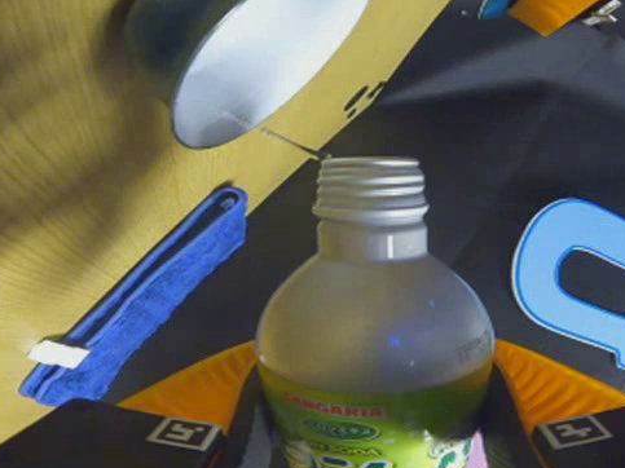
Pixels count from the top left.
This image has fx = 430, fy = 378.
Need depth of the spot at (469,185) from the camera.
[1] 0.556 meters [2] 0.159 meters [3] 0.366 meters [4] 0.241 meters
[1] 0.556 meters
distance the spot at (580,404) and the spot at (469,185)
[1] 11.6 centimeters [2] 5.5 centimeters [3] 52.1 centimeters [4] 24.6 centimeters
[3] 52.1 centimeters
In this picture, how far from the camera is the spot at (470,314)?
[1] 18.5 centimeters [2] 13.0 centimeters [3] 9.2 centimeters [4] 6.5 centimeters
[3] 9.2 centimeters
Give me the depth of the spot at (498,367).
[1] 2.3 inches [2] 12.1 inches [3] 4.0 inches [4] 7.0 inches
[3] 4.0 inches
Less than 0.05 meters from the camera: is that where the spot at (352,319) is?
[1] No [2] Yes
[1] No
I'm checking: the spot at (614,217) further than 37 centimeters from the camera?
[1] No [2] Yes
[2] Yes
